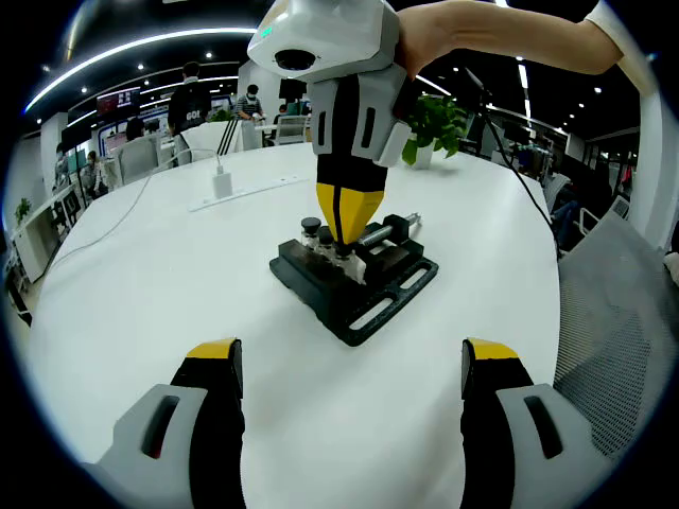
> Nearer to camera: the spot at pixel [330, 105], or the spot at pixel [521, 317]?
The spot at pixel [330, 105]
> I want to know how far the spot at pixel [527, 241] is from the camera.
364 mm
> How distant is the spot at pixel [501, 173] from the spot at pixel [521, 317]?
1205 mm
> I need to know which of the spot at pixel [505, 312] and the spot at pixel [522, 280] is farther from the camera.
The spot at pixel [522, 280]
> Can you measure the spot at pixel [522, 280] to the spot at pixel [330, 105]?
329 mm
> Any idea how far the spot at pixel [505, 312] is from the spot at pixel [330, 389]?
207 mm
> I need to know which of the spot at pixel [501, 173] and the spot at pixel [330, 389] is farther from the camera.
The spot at pixel [501, 173]
